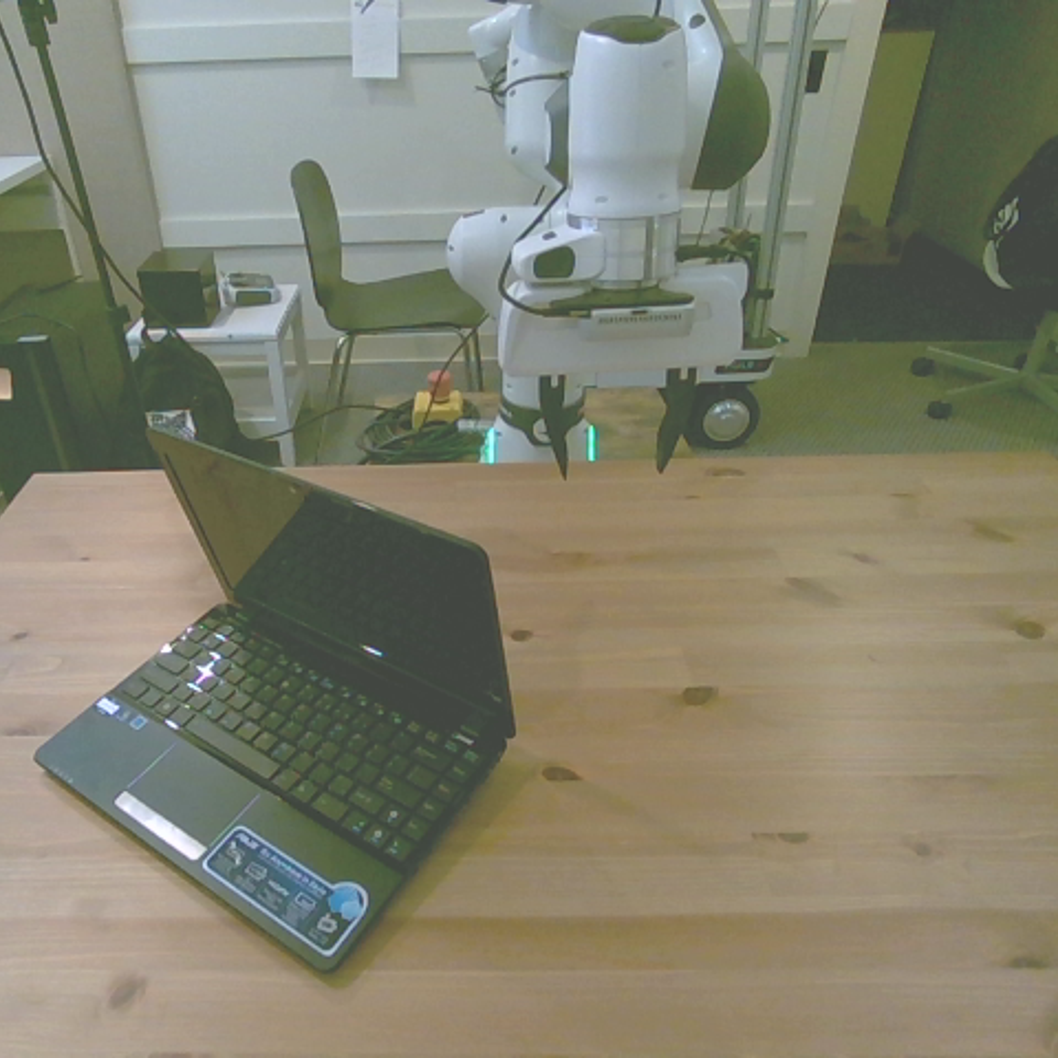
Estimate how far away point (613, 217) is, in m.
0.629
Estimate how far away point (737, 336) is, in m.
0.692
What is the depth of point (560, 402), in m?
0.727
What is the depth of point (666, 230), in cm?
63.6
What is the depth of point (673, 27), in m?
0.592
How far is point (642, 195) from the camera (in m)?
0.622
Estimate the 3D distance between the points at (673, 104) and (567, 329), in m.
0.174
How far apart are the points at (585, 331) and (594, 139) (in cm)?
14.3
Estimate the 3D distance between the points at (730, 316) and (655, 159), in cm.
14.4
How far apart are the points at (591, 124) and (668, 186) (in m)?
0.072
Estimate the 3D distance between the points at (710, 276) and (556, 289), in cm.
12.2
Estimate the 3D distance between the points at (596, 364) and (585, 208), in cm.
12.4
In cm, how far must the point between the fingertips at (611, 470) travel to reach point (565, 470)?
4.5
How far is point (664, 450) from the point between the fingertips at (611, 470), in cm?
4.9
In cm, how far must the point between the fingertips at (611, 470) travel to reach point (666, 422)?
6.5
